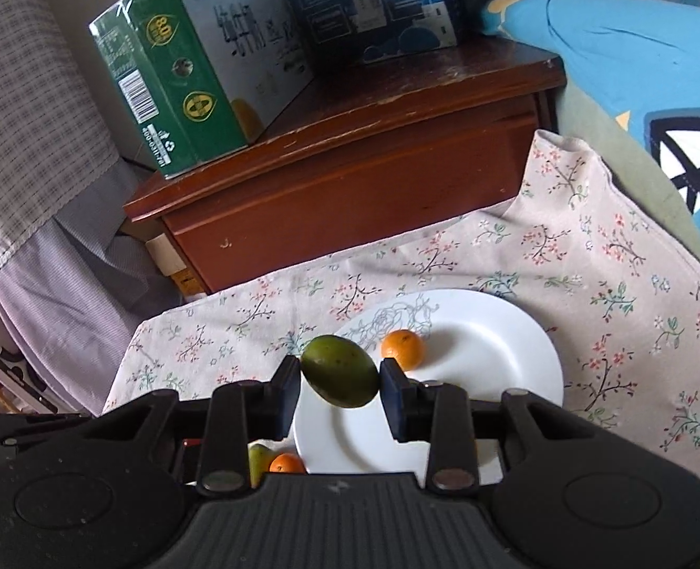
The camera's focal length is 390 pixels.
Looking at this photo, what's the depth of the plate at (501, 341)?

28.5 cm

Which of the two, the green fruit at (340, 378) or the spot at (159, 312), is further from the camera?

the spot at (159, 312)

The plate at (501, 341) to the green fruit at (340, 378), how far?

19.1 cm

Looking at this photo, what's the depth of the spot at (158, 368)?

41.9 cm

